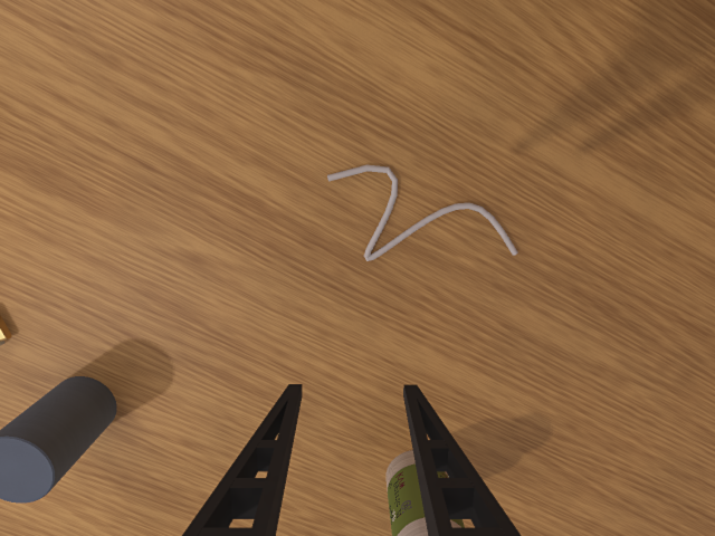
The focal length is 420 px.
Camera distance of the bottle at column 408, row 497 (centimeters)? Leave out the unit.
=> 27.9
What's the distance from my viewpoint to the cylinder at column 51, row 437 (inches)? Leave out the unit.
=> 9.7
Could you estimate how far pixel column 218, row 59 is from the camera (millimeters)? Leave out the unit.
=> 248
